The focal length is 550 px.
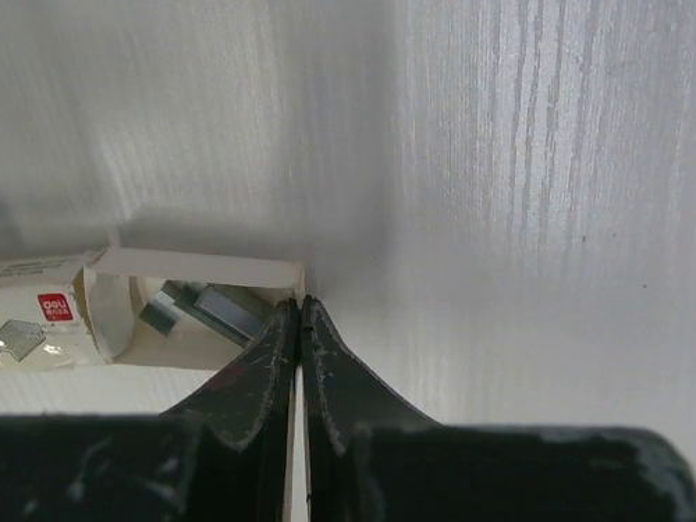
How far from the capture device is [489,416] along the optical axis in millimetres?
171

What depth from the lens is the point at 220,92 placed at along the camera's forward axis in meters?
0.126

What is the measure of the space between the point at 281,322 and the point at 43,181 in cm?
7.9

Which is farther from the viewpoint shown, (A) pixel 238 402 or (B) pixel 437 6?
(B) pixel 437 6

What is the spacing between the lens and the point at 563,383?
16.2 centimetres

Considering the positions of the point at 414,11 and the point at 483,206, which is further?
the point at 483,206

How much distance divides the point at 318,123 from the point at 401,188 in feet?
0.085

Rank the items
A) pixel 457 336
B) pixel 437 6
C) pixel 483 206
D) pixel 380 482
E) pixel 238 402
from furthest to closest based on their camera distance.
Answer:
1. pixel 457 336
2. pixel 483 206
3. pixel 437 6
4. pixel 238 402
5. pixel 380 482

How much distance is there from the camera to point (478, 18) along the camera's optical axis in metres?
0.114

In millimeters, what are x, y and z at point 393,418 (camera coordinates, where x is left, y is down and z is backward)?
(-6, 21, -75)

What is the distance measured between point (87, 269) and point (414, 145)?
0.286 feet

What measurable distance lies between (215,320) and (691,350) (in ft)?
0.421

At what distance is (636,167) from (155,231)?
12.1 cm

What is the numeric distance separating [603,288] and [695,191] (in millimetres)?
31

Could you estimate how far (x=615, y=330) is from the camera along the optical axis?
5.94 inches

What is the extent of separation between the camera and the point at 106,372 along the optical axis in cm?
17.5

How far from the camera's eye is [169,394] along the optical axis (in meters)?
0.178

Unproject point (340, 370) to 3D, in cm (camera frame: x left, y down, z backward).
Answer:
(0.1, 1.9, -9.5)

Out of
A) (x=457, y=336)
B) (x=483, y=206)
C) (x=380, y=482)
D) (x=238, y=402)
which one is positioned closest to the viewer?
(x=380, y=482)

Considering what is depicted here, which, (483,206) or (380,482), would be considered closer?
(380,482)

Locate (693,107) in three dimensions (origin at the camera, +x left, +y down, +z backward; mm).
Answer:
(-75, -33, -120)

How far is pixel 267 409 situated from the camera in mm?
77

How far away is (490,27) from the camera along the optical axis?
115 millimetres
